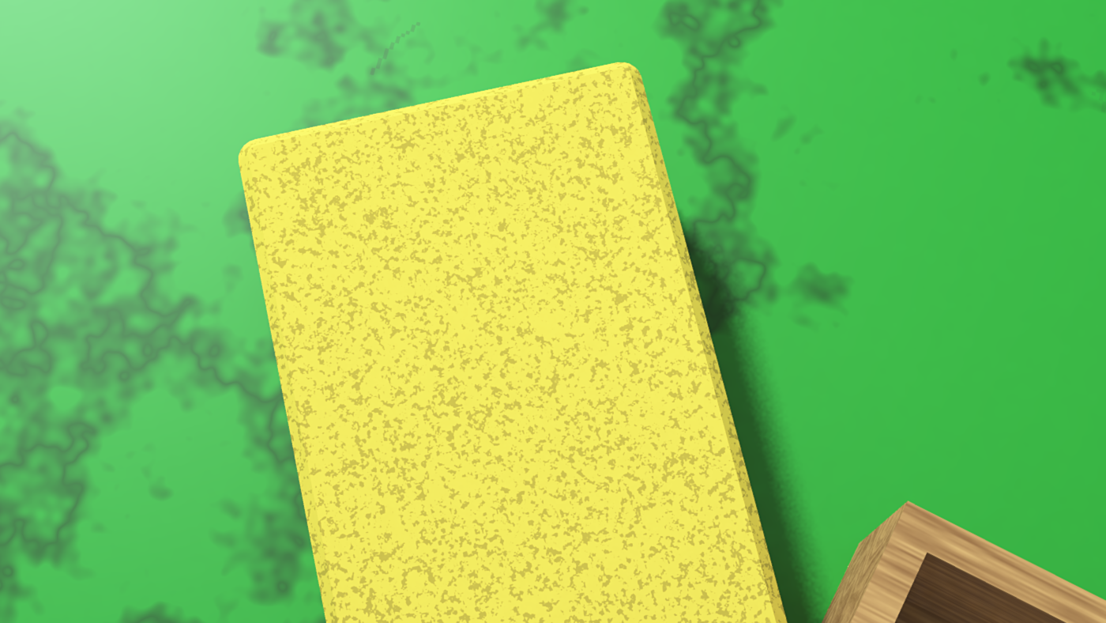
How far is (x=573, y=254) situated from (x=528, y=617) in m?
0.060

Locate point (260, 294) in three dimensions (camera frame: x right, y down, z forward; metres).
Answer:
(-0.055, -0.003, 0.317)

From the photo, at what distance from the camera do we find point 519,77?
0.329 m

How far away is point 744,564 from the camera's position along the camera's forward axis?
26.3cm

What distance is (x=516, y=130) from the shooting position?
0.932 feet

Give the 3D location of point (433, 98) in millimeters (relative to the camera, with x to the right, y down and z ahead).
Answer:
(-23, -41, 328)

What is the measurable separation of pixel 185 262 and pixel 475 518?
0.089 meters

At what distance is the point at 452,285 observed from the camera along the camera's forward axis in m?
0.276

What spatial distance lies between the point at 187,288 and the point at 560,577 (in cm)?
10.0

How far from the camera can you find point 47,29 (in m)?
0.332

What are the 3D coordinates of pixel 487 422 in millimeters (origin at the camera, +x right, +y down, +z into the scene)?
(-10, 18, 270)

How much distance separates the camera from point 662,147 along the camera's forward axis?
1.067 ft

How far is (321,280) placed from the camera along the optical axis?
0.277 meters

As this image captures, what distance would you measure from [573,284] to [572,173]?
1.9 cm

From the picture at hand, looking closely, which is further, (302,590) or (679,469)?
(302,590)

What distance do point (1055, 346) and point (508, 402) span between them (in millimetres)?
110

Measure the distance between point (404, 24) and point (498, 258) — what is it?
76 millimetres

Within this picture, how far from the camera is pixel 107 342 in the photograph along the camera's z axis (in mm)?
314

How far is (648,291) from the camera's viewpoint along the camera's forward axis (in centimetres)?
27.6
